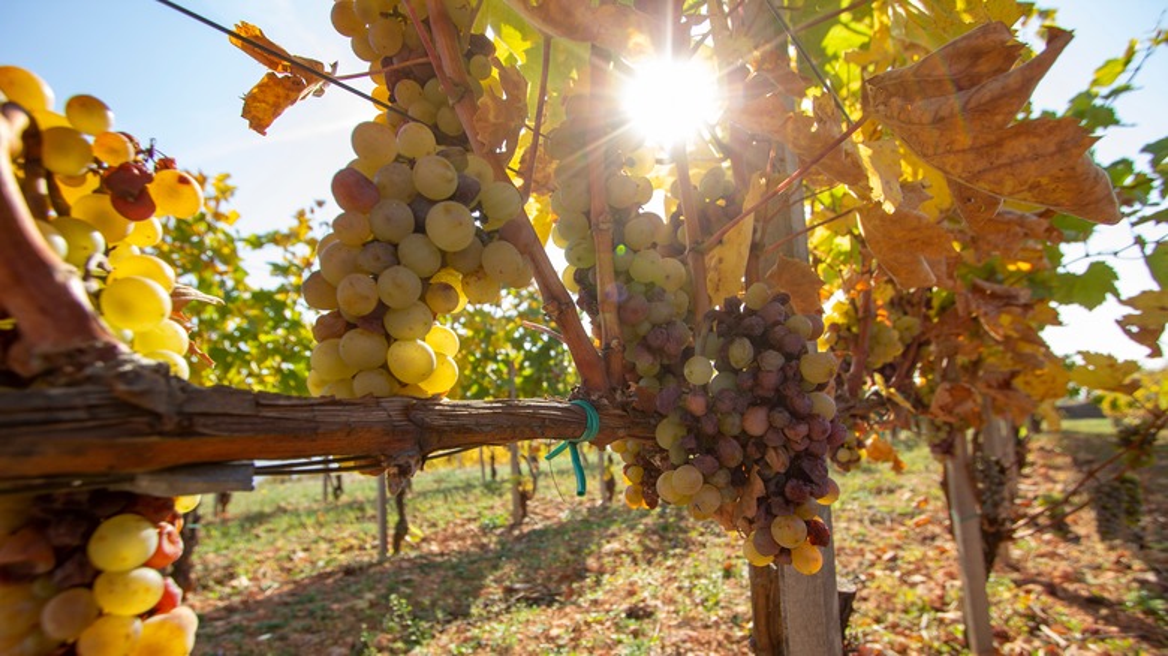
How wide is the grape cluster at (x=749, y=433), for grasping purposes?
About 10.7 centimeters across.
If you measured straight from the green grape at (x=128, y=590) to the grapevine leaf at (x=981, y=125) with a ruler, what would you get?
About 31.8 centimeters apart.
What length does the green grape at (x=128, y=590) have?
It measures roughly 1.9 centimeters.
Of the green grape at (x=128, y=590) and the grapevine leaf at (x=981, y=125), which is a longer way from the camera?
My answer is the grapevine leaf.
